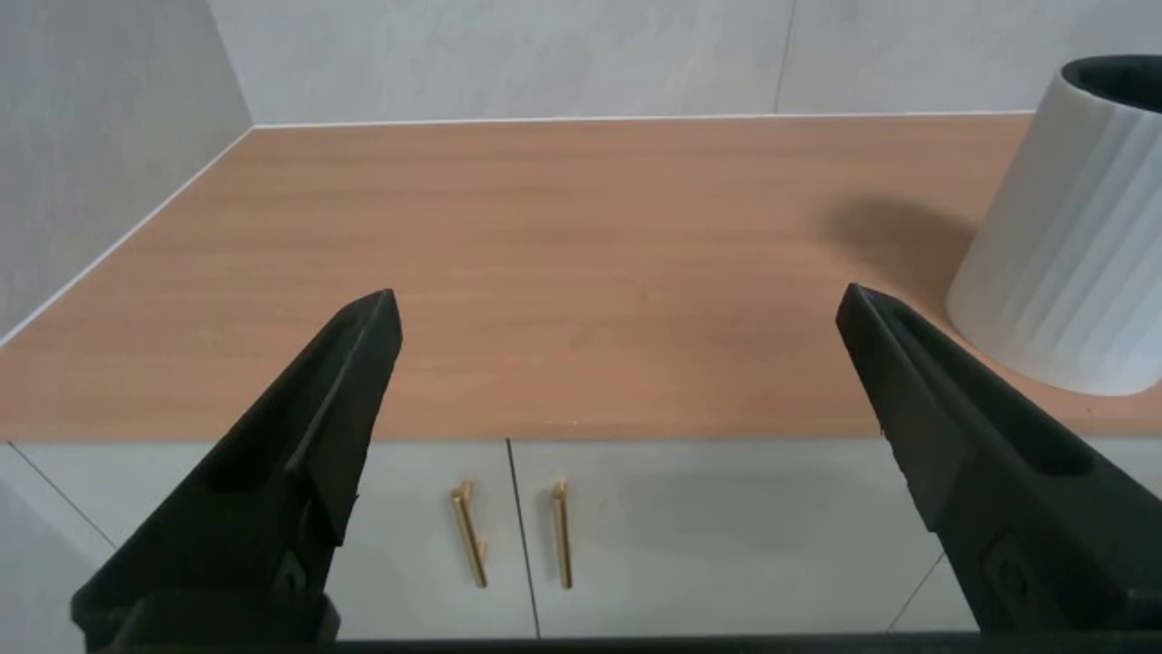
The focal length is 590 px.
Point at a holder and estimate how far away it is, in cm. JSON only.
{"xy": [1072, 237], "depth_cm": 39.8}
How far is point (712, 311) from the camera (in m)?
0.527
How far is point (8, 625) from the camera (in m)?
0.508
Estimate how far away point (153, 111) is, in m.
0.701
